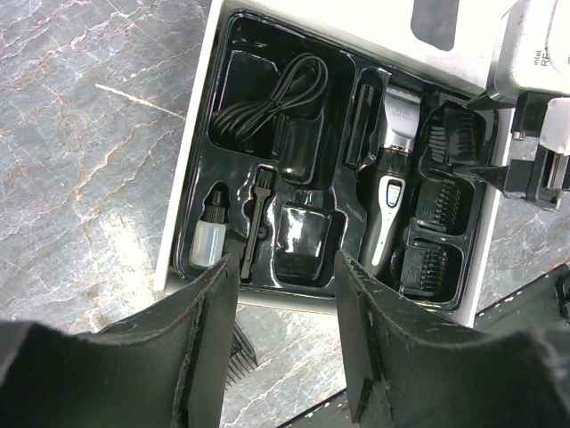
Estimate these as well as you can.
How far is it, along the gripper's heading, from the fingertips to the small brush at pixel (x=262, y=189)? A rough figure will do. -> 96 mm
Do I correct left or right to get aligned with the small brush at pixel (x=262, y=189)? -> left
